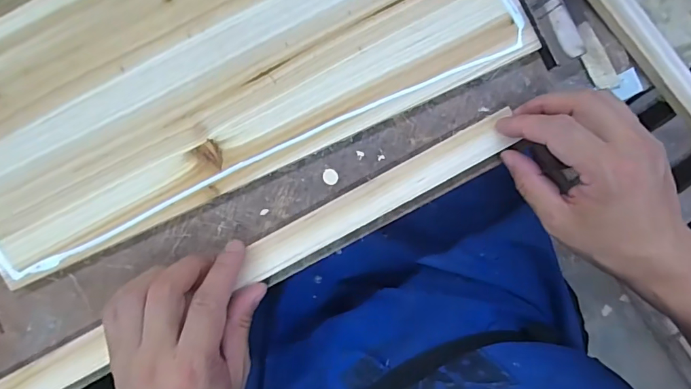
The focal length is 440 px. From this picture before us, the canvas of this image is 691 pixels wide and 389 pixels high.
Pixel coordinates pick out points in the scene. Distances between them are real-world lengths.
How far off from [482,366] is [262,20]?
310 millimetres

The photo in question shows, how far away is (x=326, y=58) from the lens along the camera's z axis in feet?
1.075

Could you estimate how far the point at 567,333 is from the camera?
0.423m

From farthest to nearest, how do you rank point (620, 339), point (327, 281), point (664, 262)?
point (620, 339)
point (327, 281)
point (664, 262)

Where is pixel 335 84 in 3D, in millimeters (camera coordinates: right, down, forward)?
(-7, -82, 330)

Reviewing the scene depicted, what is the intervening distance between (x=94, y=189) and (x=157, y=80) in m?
0.091

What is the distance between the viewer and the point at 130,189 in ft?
1.091

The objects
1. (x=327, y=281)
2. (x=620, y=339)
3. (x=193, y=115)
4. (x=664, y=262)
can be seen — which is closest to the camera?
(x=664, y=262)

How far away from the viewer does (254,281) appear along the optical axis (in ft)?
1.083

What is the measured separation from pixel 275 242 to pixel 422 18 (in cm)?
19.9

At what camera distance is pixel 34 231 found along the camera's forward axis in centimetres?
33.2

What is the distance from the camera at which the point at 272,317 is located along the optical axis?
1.469 ft

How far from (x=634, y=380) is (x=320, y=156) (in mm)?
1059

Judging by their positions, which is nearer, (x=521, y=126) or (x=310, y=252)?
(x=521, y=126)

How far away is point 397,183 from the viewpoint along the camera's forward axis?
329 mm

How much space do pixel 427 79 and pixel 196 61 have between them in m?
0.170

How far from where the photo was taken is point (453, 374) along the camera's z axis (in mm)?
334

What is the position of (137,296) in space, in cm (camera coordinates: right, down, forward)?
(-13.1, 6.5, 28.9)

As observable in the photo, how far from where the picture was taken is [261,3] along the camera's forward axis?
1.084 feet

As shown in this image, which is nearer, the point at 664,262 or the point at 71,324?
the point at 664,262

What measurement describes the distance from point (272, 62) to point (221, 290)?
0.547 ft

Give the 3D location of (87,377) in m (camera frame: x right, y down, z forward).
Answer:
(-0.193, 0.138, 0.347)
